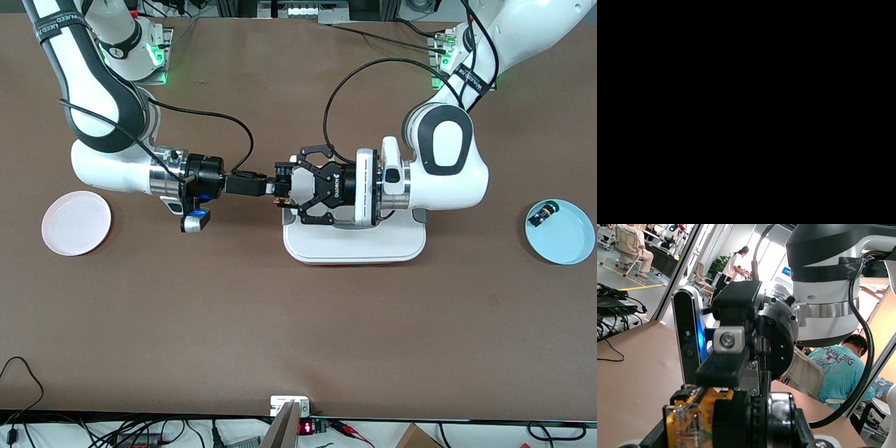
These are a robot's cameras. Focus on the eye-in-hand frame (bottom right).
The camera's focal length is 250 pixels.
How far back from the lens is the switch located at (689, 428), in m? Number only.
0.134

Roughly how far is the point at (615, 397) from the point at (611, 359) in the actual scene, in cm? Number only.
19.8

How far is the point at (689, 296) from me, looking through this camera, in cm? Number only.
27.0

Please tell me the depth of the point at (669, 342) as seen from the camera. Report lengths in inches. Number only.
46.9

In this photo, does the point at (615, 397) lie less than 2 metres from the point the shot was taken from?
Yes.

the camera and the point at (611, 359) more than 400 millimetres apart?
Yes.

